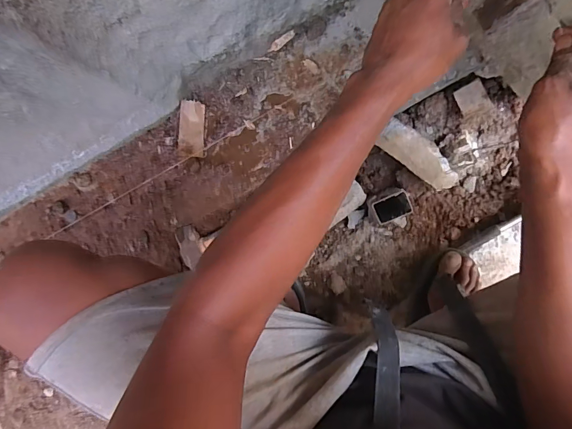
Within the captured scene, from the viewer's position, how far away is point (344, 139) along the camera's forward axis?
0.308 meters

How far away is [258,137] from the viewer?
65.2 centimetres

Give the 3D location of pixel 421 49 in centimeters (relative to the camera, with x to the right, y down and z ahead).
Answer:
(11.2, -13.6, 31.4)

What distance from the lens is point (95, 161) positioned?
67.1 cm

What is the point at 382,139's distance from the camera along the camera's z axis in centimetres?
60.7

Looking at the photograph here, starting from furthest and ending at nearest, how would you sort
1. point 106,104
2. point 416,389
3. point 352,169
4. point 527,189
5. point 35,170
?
point 35,170 > point 106,104 > point 416,389 > point 527,189 > point 352,169

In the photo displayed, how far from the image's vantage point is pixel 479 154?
26.22 inches

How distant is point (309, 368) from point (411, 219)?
0.352 metres

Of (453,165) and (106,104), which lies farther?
(453,165)

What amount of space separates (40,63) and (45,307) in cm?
22.6

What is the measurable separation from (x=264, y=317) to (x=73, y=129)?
37.5cm

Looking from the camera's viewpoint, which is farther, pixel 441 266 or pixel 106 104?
pixel 441 266

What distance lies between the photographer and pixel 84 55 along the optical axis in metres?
0.373

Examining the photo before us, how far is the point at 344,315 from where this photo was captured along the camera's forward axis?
68.5 centimetres

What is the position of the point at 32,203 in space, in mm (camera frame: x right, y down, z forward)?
(-456, -20, 684)

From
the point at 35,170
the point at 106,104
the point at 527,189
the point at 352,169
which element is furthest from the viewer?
the point at 35,170

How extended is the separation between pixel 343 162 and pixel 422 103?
40.8 centimetres

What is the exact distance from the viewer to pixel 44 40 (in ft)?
1.053

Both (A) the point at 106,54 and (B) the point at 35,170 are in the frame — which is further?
(B) the point at 35,170

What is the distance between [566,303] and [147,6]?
1.532ft

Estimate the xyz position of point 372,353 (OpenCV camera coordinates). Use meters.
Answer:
(0.091, 0.147, 0.401)

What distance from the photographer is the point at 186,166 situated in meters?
0.662

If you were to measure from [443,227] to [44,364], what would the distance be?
2.007ft
